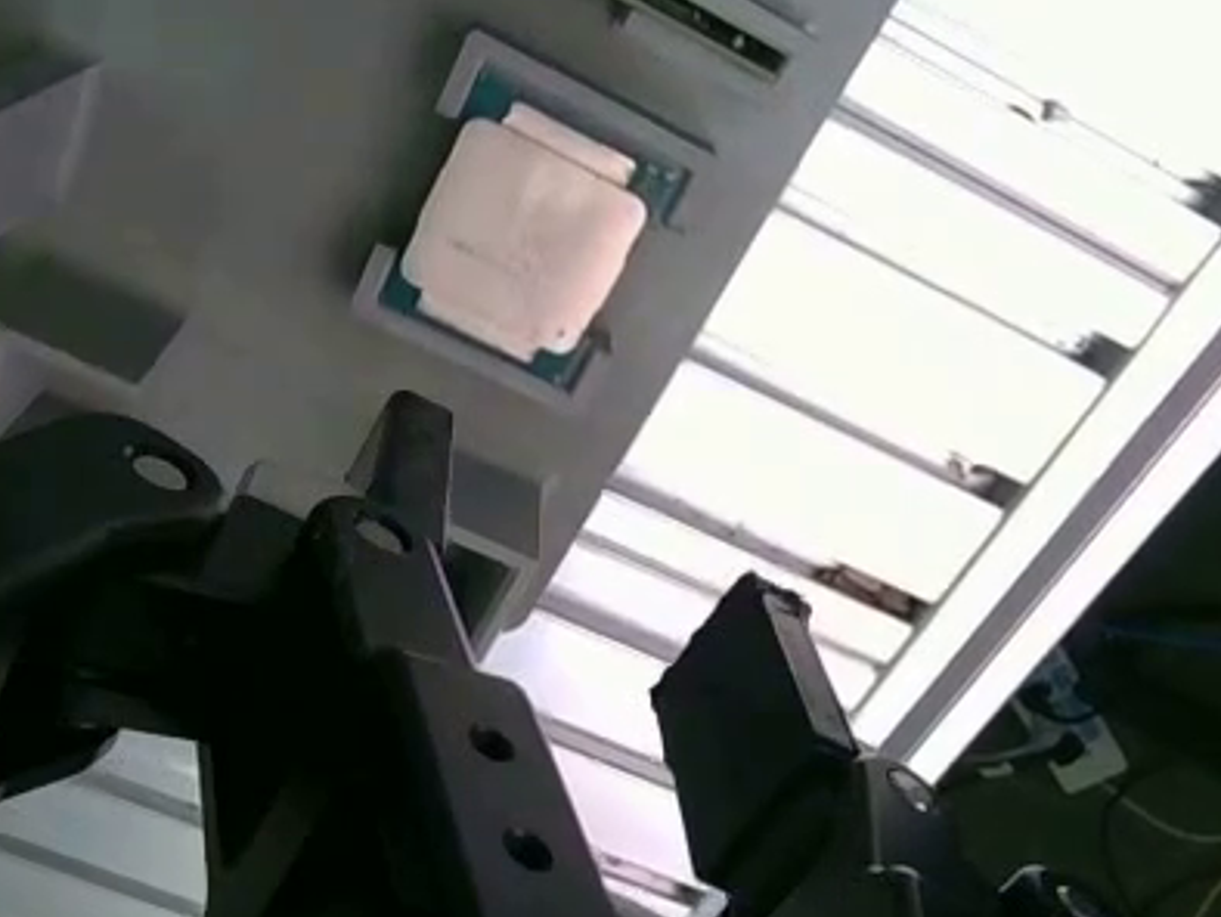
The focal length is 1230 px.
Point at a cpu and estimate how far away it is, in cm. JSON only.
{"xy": [519, 233], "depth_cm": 25.8}
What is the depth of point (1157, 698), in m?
1.29
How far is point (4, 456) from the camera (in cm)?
9.9
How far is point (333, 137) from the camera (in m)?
0.26
